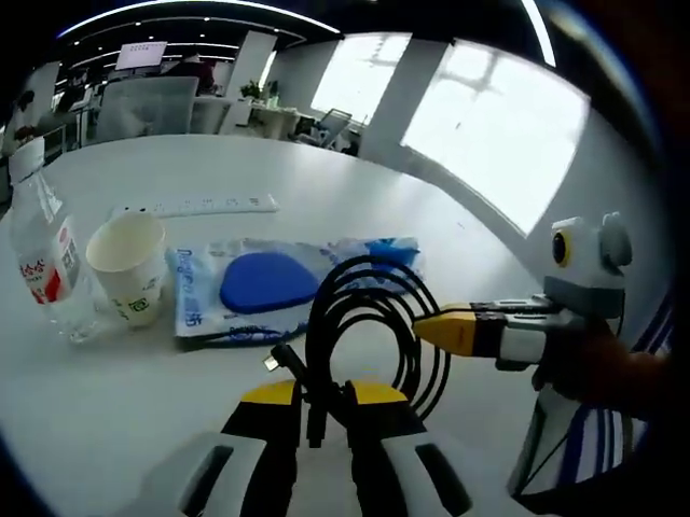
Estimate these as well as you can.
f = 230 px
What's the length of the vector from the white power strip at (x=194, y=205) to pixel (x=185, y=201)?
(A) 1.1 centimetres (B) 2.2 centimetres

B

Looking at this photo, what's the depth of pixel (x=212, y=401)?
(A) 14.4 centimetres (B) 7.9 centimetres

A

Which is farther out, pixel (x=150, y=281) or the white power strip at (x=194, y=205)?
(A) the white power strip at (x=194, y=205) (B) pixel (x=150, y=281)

A

